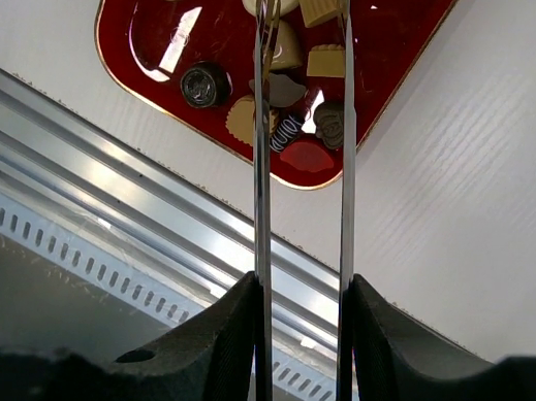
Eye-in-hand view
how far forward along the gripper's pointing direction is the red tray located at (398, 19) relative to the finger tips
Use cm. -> 15.0 cm
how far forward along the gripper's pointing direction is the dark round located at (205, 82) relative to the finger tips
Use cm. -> 13.8 cm
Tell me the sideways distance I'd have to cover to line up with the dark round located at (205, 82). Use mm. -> left by 61 mm
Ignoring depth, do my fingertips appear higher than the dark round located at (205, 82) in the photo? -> no
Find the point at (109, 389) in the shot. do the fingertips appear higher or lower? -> higher
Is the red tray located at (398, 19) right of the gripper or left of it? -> right
